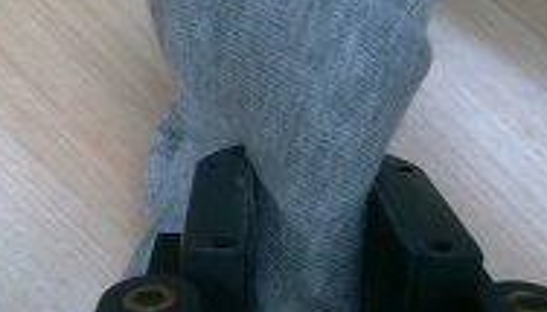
Tell me how far into the scene pixel [432, 115] sits, measured from the camera. Answer in cm. Number only. Answer: 13.7
Tell me how far into the scene pixel [132, 193] sits, measured from the camera. Answer in cm. Number only. Answer: 13.0
How far does the camera sit from pixel [146, 293], in cm? Number only. Answer: 6.8
Compute the norm of the vector from the folded grey cloth at pixel [301, 51] to pixel [391, 211]. Answer in cm. Number only. Answer: 2.3
